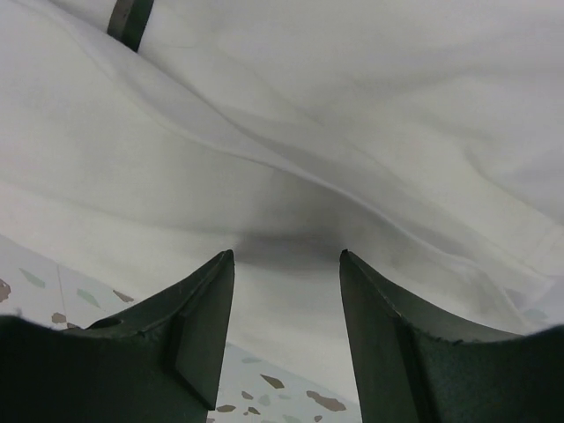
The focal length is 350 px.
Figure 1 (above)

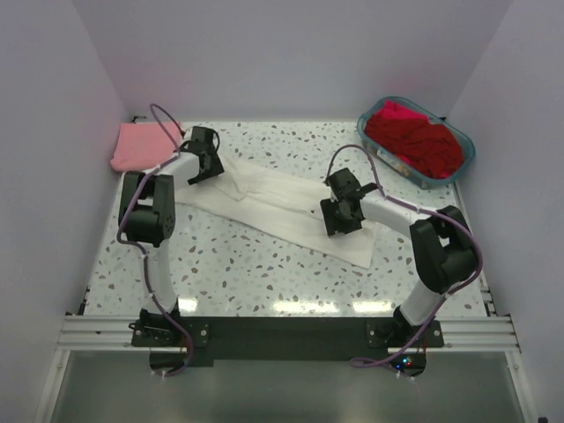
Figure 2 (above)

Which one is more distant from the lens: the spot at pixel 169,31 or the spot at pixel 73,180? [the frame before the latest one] the spot at pixel 73,180
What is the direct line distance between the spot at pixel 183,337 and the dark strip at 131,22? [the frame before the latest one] approximately 10.3cm
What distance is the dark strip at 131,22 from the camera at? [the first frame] approximately 11.4cm
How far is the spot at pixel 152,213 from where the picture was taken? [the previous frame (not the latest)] approximately 15.2cm
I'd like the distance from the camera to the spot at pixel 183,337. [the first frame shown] approximately 7.8cm
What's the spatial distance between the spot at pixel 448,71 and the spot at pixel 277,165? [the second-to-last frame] approximately 6.9cm
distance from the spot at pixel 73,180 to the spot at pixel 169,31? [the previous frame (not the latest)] approximately 7.6cm
